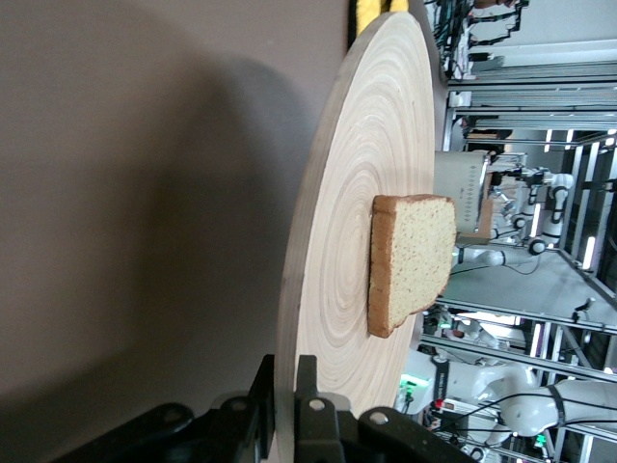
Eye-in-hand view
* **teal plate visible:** false
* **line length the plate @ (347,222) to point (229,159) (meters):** 0.087
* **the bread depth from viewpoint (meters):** 0.292
